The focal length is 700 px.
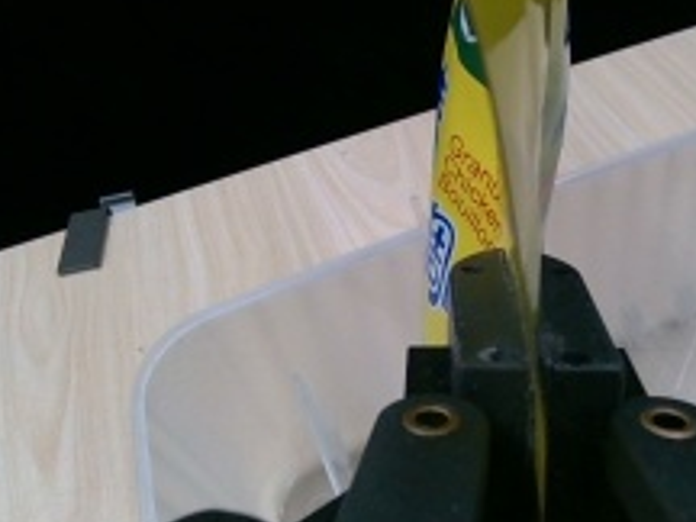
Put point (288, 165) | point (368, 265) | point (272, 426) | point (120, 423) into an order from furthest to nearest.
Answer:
point (288, 165), point (120, 423), point (272, 426), point (368, 265)

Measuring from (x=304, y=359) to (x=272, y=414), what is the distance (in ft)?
0.083

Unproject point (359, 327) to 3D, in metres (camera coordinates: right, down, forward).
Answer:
(0.004, 0.022, 0.231)

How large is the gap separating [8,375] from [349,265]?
0.201 metres

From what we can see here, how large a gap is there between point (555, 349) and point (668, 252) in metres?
0.205

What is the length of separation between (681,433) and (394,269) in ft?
0.512

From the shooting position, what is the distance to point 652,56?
40.5cm

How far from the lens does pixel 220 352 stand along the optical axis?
0.711ft

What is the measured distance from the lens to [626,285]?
25.9 centimetres

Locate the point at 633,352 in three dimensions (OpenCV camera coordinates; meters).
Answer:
(0.116, 0.037, 0.273)

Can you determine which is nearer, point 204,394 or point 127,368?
point 204,394

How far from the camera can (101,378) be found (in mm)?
325

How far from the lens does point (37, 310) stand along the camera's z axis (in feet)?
1.186

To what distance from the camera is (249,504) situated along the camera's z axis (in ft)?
0.835

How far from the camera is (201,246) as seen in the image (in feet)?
1.212

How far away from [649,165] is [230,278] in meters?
0.206

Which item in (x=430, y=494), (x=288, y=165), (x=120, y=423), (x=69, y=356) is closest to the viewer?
(x=430, y=494)

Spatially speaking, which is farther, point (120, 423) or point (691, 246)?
point (120, 423)

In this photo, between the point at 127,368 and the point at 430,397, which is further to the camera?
the point at 127,368

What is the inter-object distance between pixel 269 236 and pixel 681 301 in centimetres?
20.0

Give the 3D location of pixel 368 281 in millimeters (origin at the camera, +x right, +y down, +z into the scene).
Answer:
(7, 6, 220)

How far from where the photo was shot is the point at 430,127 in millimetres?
398

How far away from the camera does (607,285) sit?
0.256 m
